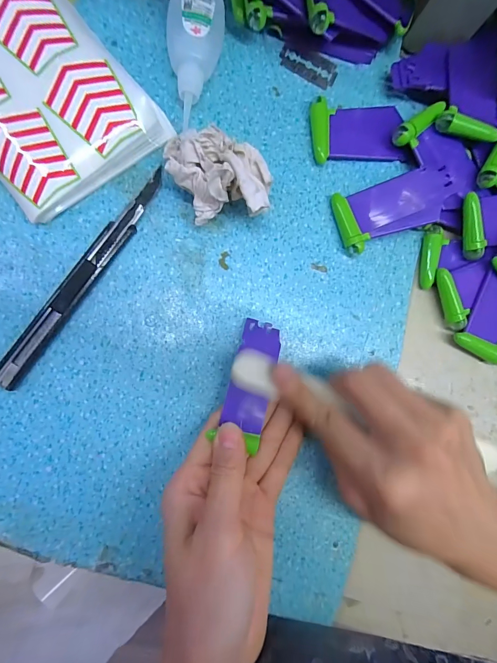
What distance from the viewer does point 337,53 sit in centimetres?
23.8

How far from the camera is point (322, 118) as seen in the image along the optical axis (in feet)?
0.743

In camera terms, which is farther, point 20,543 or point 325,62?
point 325,62

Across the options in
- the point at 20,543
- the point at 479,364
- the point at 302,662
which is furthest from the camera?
the point at 302,662

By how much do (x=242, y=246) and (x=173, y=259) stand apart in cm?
4.8

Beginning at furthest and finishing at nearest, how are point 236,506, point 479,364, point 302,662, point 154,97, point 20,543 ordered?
point 302,662 > point 479,364 > point 154,97 > point 20,543 > point 236,506

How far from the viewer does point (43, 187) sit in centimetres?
19.4

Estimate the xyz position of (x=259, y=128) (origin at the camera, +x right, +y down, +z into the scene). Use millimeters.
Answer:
(8, -142, 229)

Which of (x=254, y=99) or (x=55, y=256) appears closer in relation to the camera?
(x=55, y=256)

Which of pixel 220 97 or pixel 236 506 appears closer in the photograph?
pixel 236 506

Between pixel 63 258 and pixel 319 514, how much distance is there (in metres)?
0.237

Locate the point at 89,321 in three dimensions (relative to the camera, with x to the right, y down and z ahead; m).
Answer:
(-0.101, -0.007, 0.209)

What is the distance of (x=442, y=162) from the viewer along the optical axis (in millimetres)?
223

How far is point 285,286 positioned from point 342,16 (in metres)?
0.179

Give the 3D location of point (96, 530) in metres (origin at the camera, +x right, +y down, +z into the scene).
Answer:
(-0.094, 0.123, 0.203)

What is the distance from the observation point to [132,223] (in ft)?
0.688

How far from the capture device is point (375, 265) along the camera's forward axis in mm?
236

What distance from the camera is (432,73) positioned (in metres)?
0.227

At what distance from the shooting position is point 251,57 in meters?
0.229

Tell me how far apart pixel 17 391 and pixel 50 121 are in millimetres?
160

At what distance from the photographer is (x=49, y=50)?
0.187 m

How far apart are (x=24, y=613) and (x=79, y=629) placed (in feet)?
0.386

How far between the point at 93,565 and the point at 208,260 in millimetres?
203
